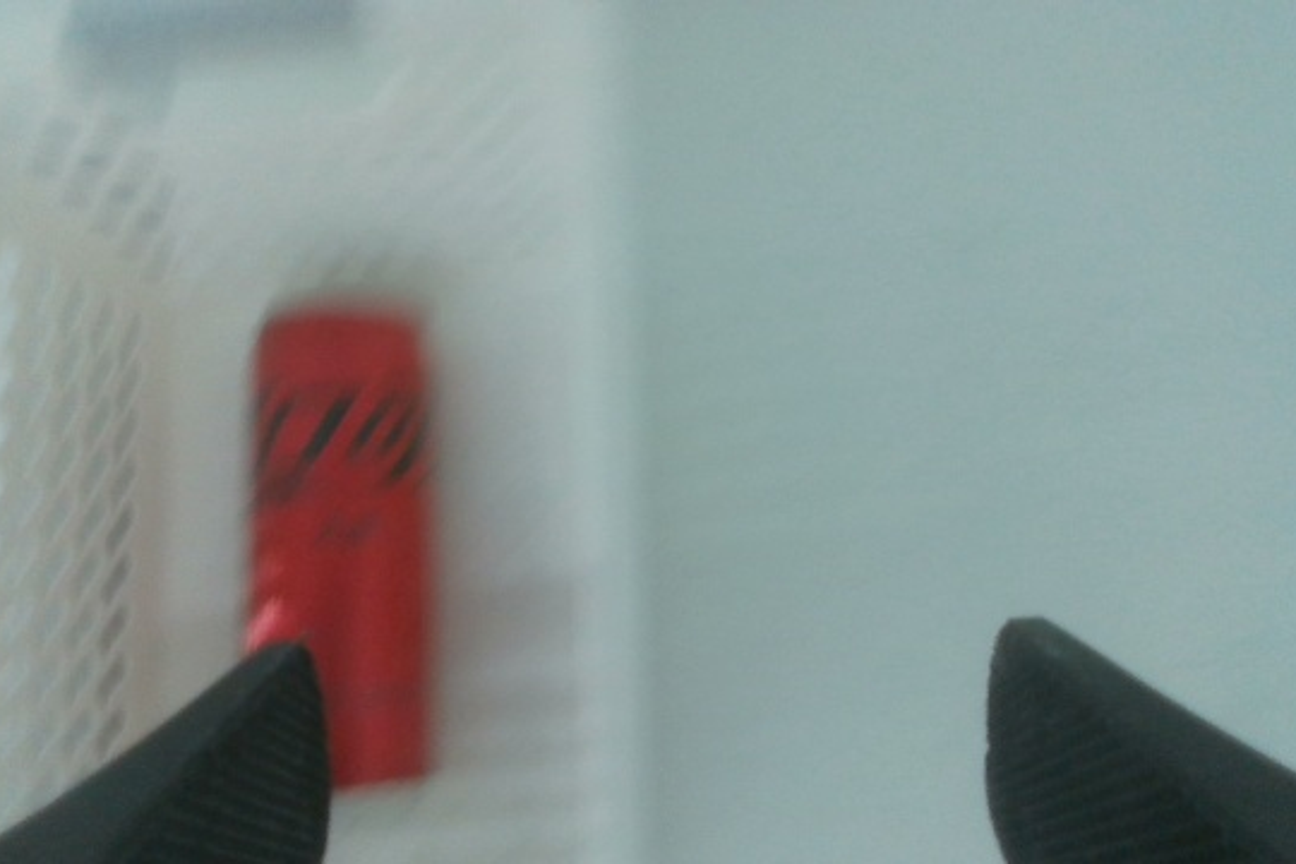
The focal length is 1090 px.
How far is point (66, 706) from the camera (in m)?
0.317
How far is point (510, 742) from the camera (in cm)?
35.0
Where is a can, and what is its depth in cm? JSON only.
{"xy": [346, 565], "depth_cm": 28.6}
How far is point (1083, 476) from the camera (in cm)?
36.3
